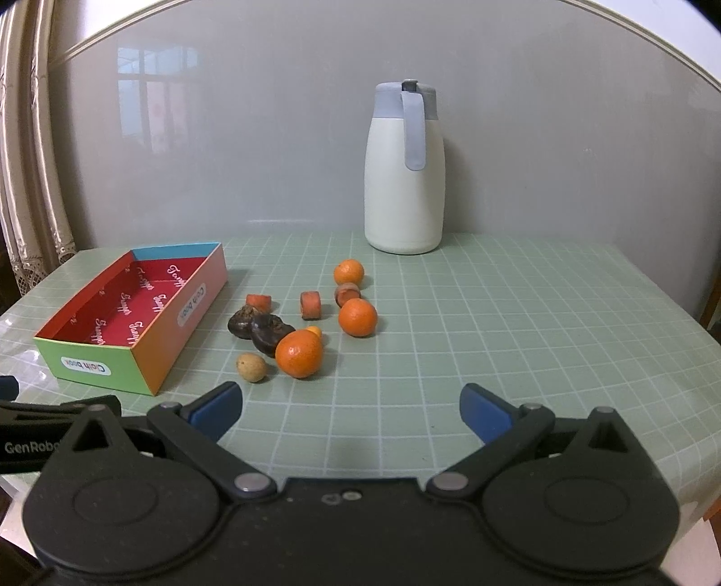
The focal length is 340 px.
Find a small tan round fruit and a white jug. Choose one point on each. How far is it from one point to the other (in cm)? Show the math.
Small tan round fruit: at (251, 368), depth ≈ 27.6 cm
White jug: at (404, 180), depth ≈ 45.3 cm
Offset in the image plane ≈ 28.4 cm
Depth offset = 45.3 − 27.6 = 17.7 cm
Straight-line distance = √(offset in the image plane² + depth offset²) = √(28.4² + 17.7²) = 33.5 cm
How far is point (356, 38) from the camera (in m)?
0.441
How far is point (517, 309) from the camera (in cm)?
38.1
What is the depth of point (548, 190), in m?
0.552
